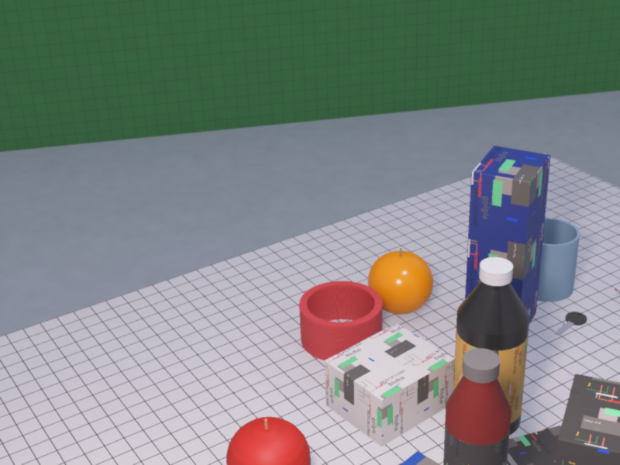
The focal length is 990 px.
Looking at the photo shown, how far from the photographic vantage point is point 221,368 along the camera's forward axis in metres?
1.085

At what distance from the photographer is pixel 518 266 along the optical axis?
1.055m

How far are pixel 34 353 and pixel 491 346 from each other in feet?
1.719

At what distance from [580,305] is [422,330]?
0.195 meters

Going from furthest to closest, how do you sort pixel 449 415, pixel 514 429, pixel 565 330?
pixel 565 330 → pixel 514 429 → pixel 449 415

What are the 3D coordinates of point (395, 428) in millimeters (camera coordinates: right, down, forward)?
(84, 191, 968)

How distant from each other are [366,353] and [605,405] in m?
0.353

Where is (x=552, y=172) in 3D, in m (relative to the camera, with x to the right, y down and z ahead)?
(0.363, -0.090, 1.485)

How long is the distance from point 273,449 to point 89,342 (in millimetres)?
352

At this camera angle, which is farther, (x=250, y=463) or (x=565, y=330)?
(x=565, y=330)

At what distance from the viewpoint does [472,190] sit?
1.040 metres

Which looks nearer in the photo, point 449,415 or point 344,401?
point 449,415

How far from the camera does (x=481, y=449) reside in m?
0.819

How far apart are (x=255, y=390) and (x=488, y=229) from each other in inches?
11.84

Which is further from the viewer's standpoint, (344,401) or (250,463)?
(344,401)

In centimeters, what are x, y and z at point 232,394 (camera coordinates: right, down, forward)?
(-8.1, 17.1, 104.4)

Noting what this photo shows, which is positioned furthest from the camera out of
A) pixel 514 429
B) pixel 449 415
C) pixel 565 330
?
pixel 565 330

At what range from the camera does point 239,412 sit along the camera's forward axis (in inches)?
40.09

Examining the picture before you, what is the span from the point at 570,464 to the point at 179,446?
1.451ft

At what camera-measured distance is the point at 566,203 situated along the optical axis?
1397 mm

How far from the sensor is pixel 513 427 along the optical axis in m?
0.973

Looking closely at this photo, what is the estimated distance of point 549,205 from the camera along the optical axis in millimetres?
1392

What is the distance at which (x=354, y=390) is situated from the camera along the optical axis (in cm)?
96.9
